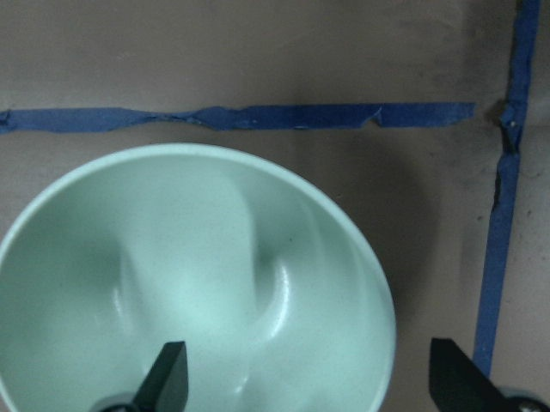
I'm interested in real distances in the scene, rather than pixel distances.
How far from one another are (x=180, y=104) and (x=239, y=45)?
34mm

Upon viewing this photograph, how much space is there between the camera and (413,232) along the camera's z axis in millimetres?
178

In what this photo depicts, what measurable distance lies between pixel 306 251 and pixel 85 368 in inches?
4.02

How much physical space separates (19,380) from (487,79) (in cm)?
21.1

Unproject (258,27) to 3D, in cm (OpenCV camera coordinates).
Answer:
(-0.9, -7.0, 15.7)

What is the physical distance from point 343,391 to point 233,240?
74mm

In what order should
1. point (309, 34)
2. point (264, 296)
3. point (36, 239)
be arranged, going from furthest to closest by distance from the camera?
1. point (264, 296)
2. point (309, 34)
3. point (36, 239)

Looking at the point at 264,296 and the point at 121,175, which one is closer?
the point at 121,175

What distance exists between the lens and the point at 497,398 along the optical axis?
0.110 meters

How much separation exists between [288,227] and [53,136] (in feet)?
0.347

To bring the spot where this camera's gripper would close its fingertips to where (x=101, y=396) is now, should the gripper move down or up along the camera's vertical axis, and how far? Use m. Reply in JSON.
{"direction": "down", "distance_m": 0.020}

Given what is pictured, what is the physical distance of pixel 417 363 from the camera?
194mm

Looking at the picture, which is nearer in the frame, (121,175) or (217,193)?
(121,175)

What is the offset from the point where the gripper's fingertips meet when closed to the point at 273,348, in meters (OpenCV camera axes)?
(-0.014, 0.005, 0.018)

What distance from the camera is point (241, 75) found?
16.1 cm

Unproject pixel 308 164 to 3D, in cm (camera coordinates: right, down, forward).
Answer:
(1.2, -1.7, 17.0)

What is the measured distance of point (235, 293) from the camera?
17.9cm

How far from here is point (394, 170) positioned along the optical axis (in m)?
0.171

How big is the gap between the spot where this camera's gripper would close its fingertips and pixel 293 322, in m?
0.017

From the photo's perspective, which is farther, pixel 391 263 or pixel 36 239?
pixel 391 263

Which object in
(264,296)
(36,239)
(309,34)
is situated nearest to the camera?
(36,239)

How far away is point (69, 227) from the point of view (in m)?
0.142

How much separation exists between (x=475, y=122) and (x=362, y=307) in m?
0.092

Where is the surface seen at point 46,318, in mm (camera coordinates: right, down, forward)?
(-87, 43, 148)

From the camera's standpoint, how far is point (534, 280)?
0.603 ft

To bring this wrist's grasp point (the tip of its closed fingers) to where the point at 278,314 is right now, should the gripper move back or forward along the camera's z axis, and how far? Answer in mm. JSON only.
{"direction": "forward", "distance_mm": 19}

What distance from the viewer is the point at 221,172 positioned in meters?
0.159
